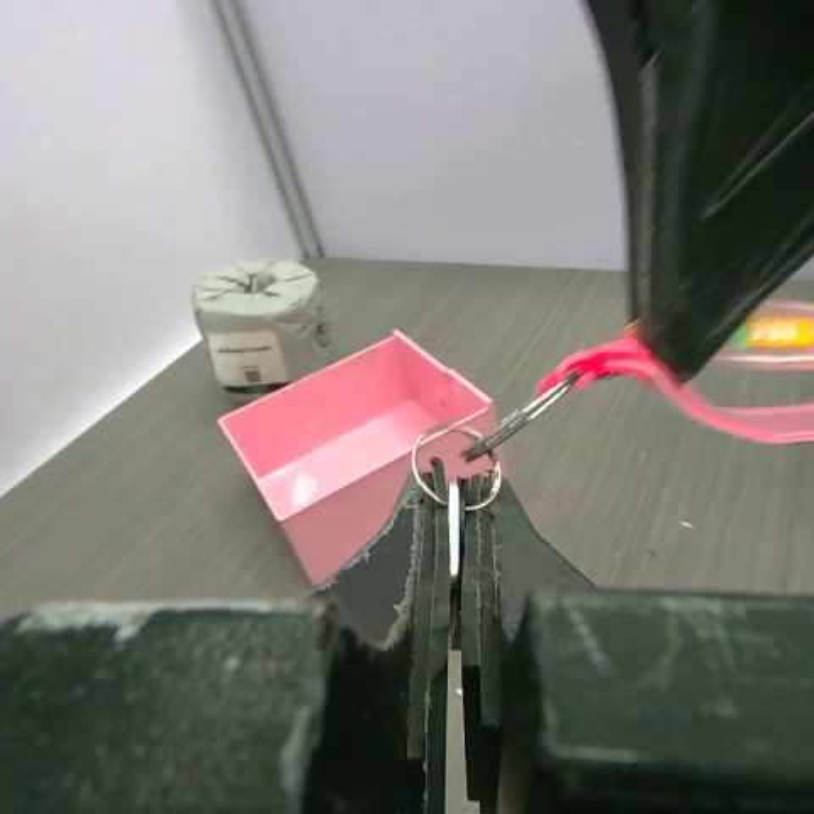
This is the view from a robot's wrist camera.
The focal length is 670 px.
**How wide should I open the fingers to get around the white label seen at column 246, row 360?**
Just about 6.4 cm.

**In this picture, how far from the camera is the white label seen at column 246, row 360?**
Approximately 60.4 cm.

